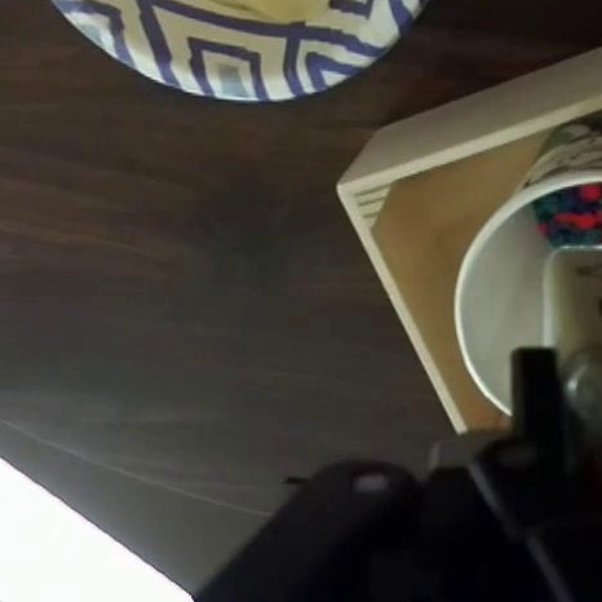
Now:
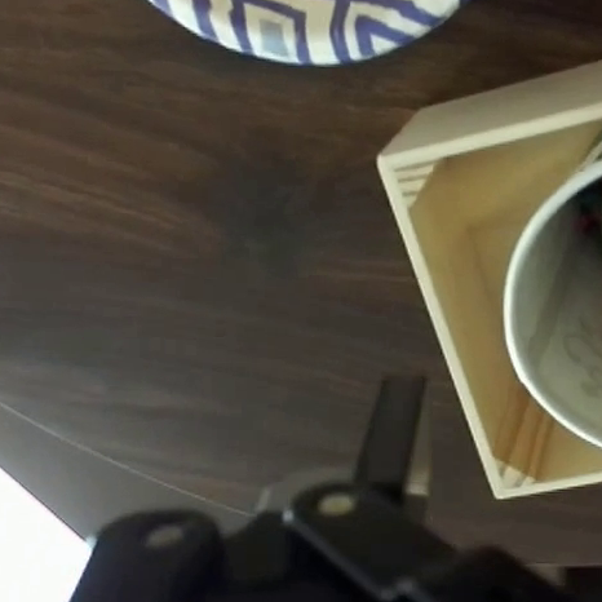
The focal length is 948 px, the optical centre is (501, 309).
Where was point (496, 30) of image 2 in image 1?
[441, 49]
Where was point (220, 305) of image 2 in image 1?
[215, 325]
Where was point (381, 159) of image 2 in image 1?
[340, 186]
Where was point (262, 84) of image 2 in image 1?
[230, 118]
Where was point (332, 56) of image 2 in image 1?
[288, 91]
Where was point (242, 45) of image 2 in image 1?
[203, 90]
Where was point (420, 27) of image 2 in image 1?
[366, 59]
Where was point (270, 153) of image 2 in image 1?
[245, 180]
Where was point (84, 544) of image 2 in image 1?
[128, 551]
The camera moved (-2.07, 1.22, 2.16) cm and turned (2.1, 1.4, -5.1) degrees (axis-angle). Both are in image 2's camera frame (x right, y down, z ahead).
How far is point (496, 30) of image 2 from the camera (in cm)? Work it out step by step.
Match in image 1: (441, 49)
Lens distortion: small
With the camera's turn undone = (441, 49) rotated by (-2.1, -1.4, 5.1) degrees = (440, 80)
Shift in x = 440 - 496 = -56 px
Pixels from centre = 440 - 501 = -61 px
Depth = (focal length * move right - pixels from centre * move ahead) / shift = (948 * (-2.07) - (-61) * 2.16) / (-56) = (-1962.36 - (-131.76)) / (-56) = -1830.6 / (-56) = 32.7 cm
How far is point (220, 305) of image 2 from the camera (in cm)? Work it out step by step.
Match in image 1: (215, 325)
Lens distortion: small
With the camera's turn undone = (215, 325) rotated by (-2.1, -1.4, 5.1) degrees = (187, 333)
Shift in x = 187 - 220 = -33 px
Pixels from centre = 187 - 501 = -314 px
Depth = (focal length * move right - pixels from centre * move ahead) / shift = (948 * (-2.07) - (-314) * 2.16) / (-33) = (-1962.36 - (-678.24)) / (-33) = -1284.12 / (-33) = 38.9 cm
